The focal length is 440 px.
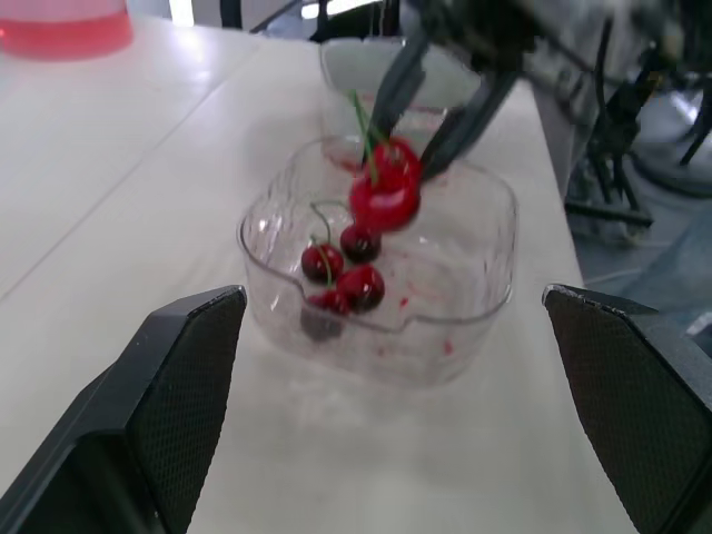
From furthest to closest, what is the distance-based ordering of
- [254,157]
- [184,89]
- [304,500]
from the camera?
[184,89]
[254,157]
[304,500]

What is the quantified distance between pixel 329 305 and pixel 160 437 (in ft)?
0.69

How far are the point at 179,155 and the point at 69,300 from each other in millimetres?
183

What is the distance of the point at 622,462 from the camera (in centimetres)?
7.2

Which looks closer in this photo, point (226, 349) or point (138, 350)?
point (138, 350)

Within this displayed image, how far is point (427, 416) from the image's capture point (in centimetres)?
24.2

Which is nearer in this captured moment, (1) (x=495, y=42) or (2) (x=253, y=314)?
(1) (x=495, y=42)

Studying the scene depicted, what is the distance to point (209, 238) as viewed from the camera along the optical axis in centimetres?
32.5

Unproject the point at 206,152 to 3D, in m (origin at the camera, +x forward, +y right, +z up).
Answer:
(0.414, -0.143, 0.109)

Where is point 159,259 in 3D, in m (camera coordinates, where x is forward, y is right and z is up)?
(0.308, -0.139, 0.006)

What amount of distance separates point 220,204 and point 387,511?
258 millimetres

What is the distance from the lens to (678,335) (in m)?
0.07

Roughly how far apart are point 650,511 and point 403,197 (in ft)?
0.69

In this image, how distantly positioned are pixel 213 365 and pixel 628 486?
0.240 ft

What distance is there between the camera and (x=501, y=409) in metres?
0.25

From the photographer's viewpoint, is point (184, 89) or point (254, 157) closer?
point (254, 157)

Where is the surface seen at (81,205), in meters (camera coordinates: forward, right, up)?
(0.343, -0.218, 0.049)

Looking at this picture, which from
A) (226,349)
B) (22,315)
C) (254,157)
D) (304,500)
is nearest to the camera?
(226,349)

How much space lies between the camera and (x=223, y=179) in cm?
38.3

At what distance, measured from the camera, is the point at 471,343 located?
28.0 cm

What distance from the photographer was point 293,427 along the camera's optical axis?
22.9 cm

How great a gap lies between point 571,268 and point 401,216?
16.9cm

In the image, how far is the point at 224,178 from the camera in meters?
0.39
